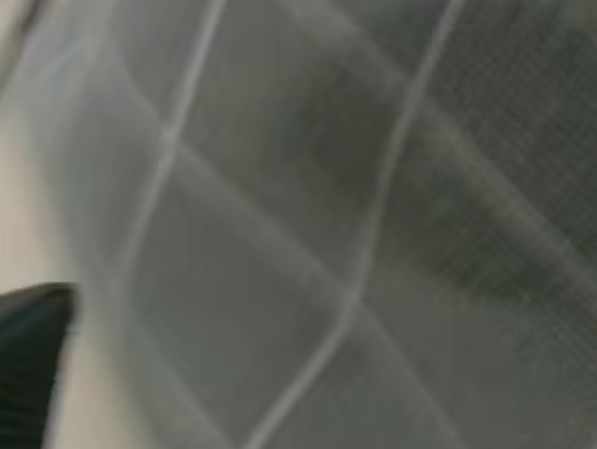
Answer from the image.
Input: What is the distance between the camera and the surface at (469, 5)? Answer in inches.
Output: roughly 3.5 inches
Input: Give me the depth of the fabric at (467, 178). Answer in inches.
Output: roughly 3.6 inches
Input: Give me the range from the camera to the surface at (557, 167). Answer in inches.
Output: roughly 3.2 inches
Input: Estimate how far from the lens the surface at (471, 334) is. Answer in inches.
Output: roughly 3.9 inches
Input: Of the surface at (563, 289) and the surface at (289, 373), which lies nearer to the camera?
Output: the surface at (563, 289)
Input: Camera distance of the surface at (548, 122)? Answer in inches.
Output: roughly 3.2 inches
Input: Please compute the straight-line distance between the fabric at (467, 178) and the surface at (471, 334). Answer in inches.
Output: roughly 0.8 inches
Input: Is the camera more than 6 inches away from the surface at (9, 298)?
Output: no
